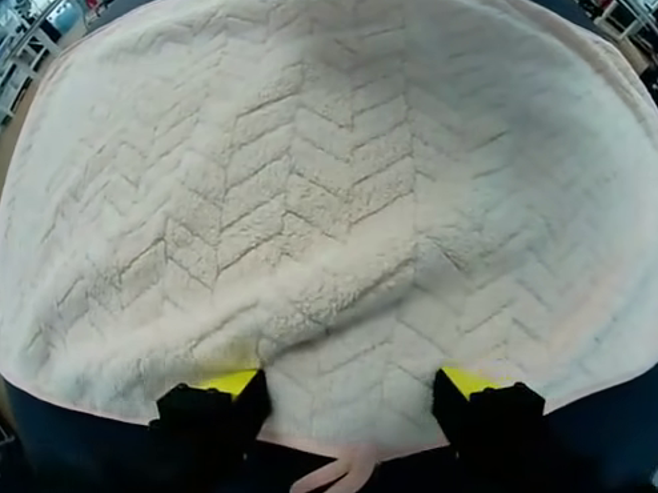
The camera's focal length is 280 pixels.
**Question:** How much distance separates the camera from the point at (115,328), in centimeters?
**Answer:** about 10.1cm

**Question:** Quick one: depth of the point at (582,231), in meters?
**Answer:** about 0.103m

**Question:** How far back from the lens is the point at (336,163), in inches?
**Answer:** about 4.4in

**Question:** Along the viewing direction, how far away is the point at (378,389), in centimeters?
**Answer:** about 9.4cm

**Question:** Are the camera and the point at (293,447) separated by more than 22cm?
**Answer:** no

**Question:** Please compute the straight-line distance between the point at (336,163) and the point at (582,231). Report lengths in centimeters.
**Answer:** about 13.1cm

